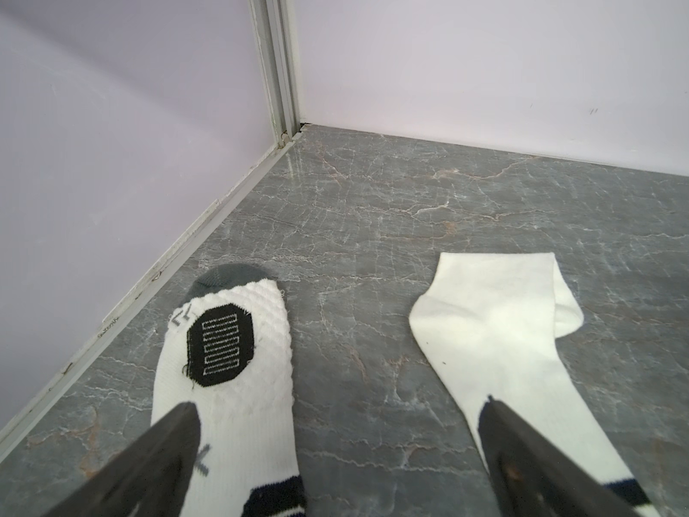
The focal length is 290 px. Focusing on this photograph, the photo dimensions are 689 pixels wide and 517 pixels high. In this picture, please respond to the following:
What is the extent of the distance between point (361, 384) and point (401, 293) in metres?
0.08

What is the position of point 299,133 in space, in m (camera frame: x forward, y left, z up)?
(0.423, 0.067, 0.172)

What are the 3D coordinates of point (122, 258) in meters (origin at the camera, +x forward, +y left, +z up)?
(0.261, 0.206, 0.000)

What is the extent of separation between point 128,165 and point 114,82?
0.204ft

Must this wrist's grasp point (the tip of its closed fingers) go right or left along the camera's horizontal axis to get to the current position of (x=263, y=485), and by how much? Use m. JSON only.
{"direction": "left", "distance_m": 0.038}

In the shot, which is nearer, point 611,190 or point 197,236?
point 197,236

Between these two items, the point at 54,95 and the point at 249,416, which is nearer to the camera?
the point at 249,416

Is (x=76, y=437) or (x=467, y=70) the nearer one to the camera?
(x=76, y=437)

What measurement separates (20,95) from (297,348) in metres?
0.24

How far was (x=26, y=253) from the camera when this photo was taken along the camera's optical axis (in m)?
0.20

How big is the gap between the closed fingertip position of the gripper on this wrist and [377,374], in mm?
104

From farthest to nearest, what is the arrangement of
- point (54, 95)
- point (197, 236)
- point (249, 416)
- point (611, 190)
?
point (611, 190), point (197, 236), point (54, 95), point (249, 416)

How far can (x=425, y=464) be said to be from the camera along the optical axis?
0.16 metres

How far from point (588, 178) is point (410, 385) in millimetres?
312

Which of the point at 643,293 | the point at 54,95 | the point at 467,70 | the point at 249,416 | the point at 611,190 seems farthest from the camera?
the point at 467,70

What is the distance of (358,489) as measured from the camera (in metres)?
0.15

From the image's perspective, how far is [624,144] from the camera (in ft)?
1.18

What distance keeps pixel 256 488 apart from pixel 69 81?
288 mm

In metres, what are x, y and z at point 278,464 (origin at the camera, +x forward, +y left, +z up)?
(0.154, 0.035, -0.103)

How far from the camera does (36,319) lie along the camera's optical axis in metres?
0.21

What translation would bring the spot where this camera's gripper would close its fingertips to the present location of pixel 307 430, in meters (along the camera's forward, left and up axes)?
(0.078, 0.018, -0.046)

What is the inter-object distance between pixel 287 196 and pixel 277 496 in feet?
0.83

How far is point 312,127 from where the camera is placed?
17.18 inches

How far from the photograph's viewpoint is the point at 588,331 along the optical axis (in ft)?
0.70

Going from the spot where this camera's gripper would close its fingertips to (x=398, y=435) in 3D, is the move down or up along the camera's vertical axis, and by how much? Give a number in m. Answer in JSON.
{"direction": "down", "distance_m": 0.047}

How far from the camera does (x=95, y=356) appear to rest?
206 millimetres

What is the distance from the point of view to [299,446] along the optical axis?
168 mm
